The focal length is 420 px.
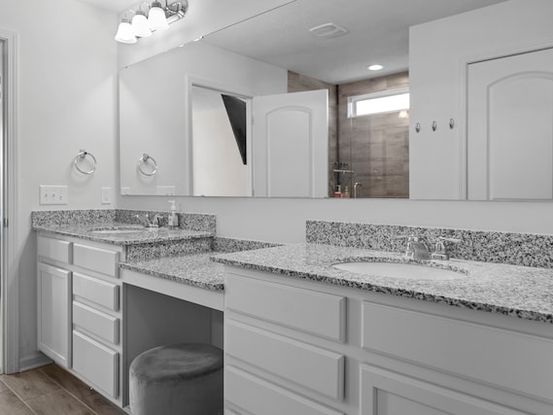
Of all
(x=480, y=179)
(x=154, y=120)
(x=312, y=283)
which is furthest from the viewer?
(x=154, y=120)

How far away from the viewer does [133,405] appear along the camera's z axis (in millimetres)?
1712

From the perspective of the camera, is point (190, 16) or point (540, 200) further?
point (190, 16)

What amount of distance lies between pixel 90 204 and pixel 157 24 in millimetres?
1266

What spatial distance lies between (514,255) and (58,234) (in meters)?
2.25

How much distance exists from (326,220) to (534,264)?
2.71ft

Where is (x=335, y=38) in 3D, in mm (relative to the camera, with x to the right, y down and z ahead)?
(254, -724, 1806)

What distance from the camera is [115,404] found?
2128mm

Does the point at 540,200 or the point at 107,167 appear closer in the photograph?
the point at 540,200

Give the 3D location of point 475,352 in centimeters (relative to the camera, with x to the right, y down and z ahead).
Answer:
(43, 31, 90)

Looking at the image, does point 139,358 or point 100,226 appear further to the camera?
point 100,226

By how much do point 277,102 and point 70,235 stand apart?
1.31 meters

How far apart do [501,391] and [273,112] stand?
150 cm

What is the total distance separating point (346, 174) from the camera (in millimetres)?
1771

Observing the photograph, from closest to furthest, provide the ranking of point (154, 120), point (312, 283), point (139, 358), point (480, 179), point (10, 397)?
point (312, 283) < point (480, 179) < point (139, 358) < point (10, 397) < point (154, 120)

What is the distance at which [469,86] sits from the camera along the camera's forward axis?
56.5 inches

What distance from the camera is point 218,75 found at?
89.9 inches

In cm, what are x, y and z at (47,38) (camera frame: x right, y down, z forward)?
(-143, -106, 265)

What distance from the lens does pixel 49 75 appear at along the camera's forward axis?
2.67 meters

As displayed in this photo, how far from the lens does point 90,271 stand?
84.7 inches

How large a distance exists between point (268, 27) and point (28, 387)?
2.32 metres

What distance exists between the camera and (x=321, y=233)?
187 cm

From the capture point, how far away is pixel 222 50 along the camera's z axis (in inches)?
88.4
